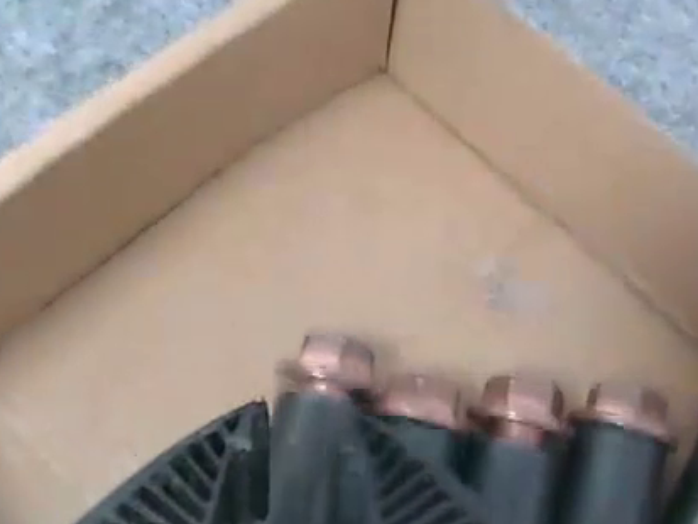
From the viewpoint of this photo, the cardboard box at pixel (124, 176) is 139mm away.
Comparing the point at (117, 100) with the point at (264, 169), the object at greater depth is the point at (264, 169).
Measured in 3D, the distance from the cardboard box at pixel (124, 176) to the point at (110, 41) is 61mm.
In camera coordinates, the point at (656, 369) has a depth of 162mm.
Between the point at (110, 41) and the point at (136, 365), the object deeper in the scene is the point at (110, 41).
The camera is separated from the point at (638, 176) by 145mm.
